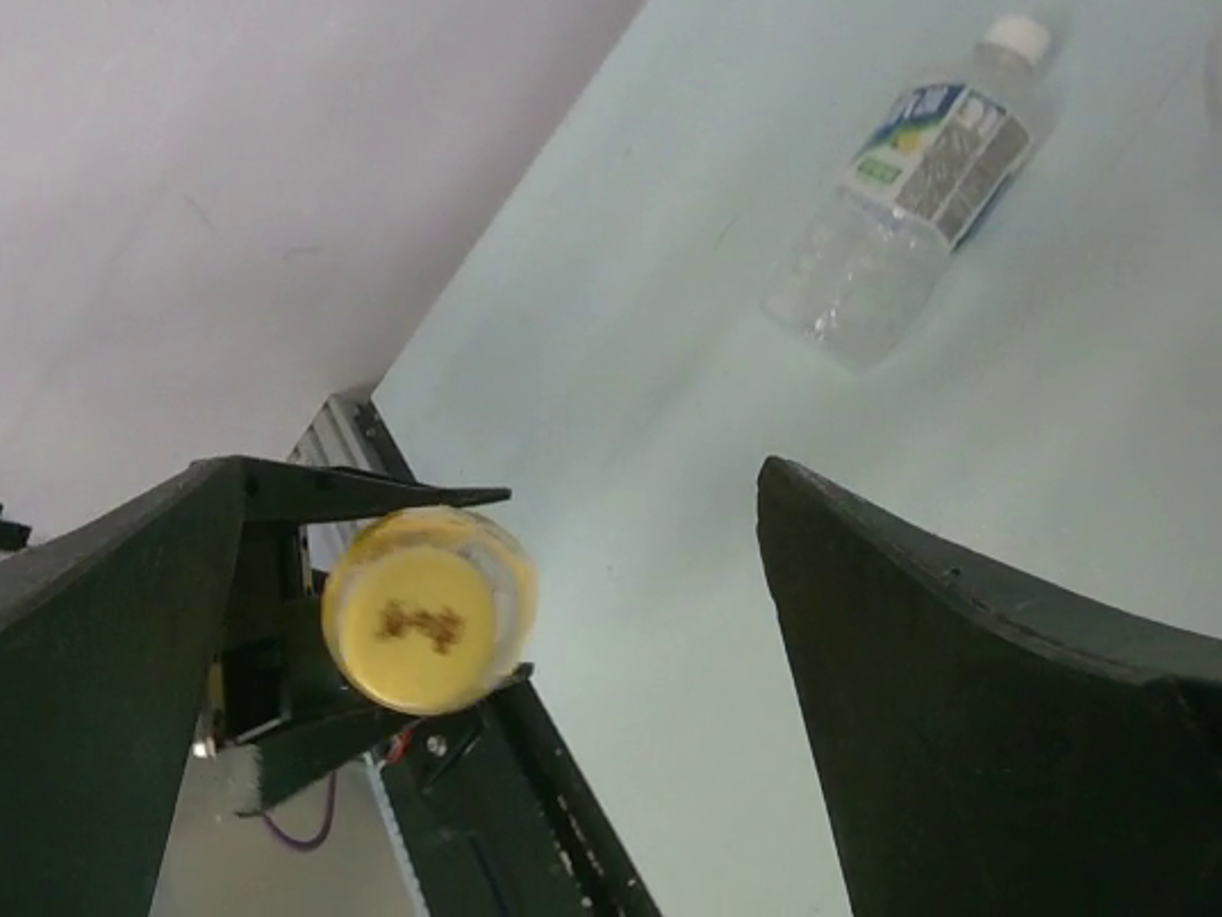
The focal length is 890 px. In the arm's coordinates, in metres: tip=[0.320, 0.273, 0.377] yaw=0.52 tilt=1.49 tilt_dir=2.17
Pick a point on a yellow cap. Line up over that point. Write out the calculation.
Yellow cap: pixel (428, 608)
Going straight down, the gripper lands at: (1103, 751)
Offset right in the picture ≈ -0.033 m
Offset up in the picture ≈ -0.011 m (as if seen from straight overhead; perspective puts the point's pixel above the landing spot)
Picture right, in the arm's axes = (cos(yaw), sin(yaw)) = (cos(0.52), sin(0.52)) = (0.868, 0.497)
Picture up, in the arm's axes = (-sin(yaw), cos(yaw)) = (-0.497, 0.868)
Move = offset right × picture right + offset up × picture up = -0.033 × (0.868, 0.497) + (-0.011) × (-0.497, 0.868) = (-0.023, -0.026) m
Target = tip + move = (0.320, 0.273) + (-0.023, -0.026) = (0.297, 0.247) m
Distance to move = √((-0.023)² + (-0.026)²) = 0.035 m
Lined up before moving (within 0.02 m)? 0.035 ≥ 0.02, so no
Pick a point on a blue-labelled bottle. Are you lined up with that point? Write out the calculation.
Blue-labelled bottle: pixel (897, 203)
Going straight down, the gripper lands at: (1103, 751)
Offset right in the picture ≈ 0.008 m (as if seen from straight overhead; perspective puts the point's pixel left of the landing spot)
Offset up in the picture ≈ 0.253 m
Picture right, in the arm's axes = (cos(yaw), sin(yaw)) = (cos(0.52), sin(0.52)) = (0.868, 0.497)
Picture up, in the arm's axes = (-sin(yaw), cos(yaw)) = (-0.497, 0.868)
Move = offset right × picture right + offset up × picture up = 0.008 × (0.868, 0.497) + 0.253 × (-0.497, 0.868) = (-0.119, 0.224) m
Target = tip + move = (0.320, 0.273) + (-0.119, 0.224) = (0.201, 0.497) m
Distance to move = √((-0.119)² + 0.224²) = 0.254 m
Lined up (within 0.02 m)? 0.254 ≥ 0.02, so no
